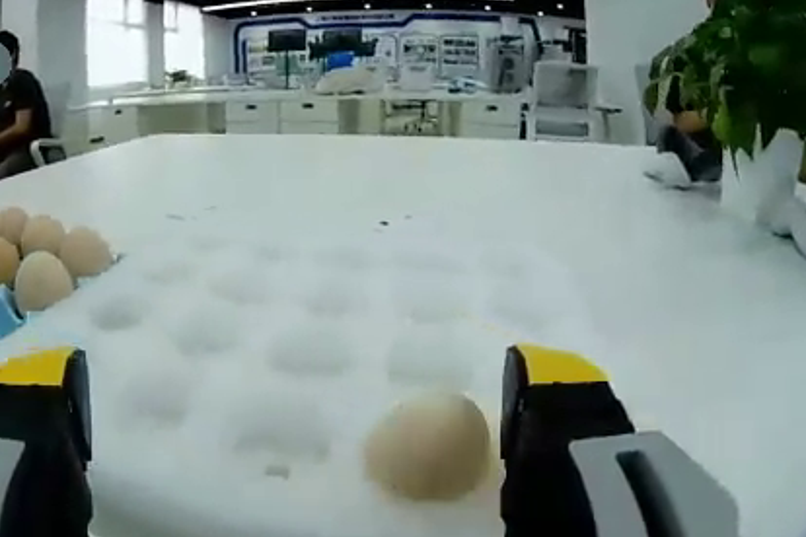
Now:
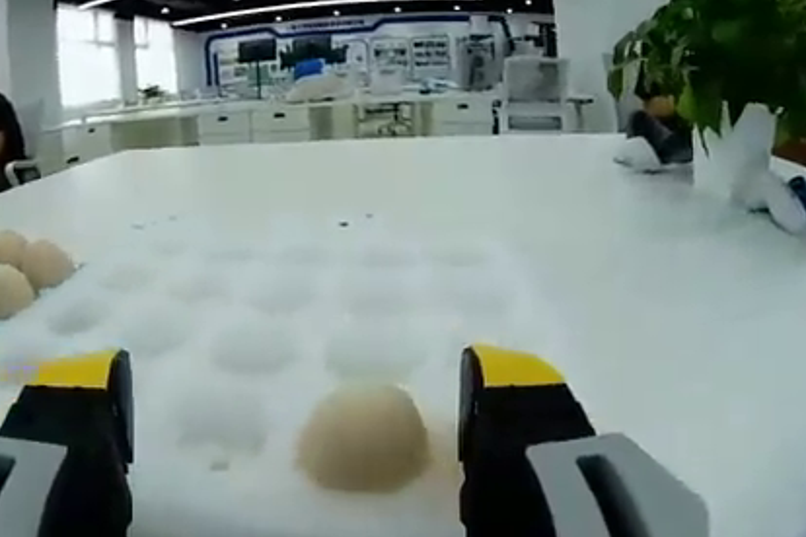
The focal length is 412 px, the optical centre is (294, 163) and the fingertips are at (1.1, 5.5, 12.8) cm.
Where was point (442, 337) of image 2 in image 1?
[487, 344]
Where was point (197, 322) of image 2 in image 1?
[246, 321]
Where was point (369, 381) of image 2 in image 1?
[433, 388]
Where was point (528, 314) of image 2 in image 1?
[570, 324]
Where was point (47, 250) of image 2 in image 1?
[85, 237]
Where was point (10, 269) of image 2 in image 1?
[48, 256]
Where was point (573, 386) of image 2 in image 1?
[613, 385]
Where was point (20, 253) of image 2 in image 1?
[56, 240]
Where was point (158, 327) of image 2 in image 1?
[204, 325]
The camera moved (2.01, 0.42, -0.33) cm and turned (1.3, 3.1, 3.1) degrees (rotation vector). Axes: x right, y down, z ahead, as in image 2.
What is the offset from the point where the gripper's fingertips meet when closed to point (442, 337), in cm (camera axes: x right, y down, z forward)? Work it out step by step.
Match in image 1: (487, 344)
Lens distortion: too large to triangulate
Estimated depth ≈ 16.9 cm
Right of the camera ≈ 6.8 cm
Down from the camera ≈ 8.0 cm
Offset = (right, down, depth) − fingertips = (6.8, 8.0, 16.9) − (1.1, 5.5, 12.8) = (5.7, 2.5, 4.1) cm
Between the fingers? no
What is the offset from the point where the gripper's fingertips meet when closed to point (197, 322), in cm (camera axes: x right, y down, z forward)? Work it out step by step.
Match in image 1: (246, 321)
Lens distortion: too large to triangulate
Estimated depth ≈ 19.9 cm
Right of the camera ≈ -5.1 cm
Down from the camera ≈ 8.3 cm
Offset = (right, down, depth) − fingertips = (-5.1, 8.3, 19.9) − (1.1, 5.5, 12.8) = (-6.2, 2.8, 7.1) cm
Between the fingers? no
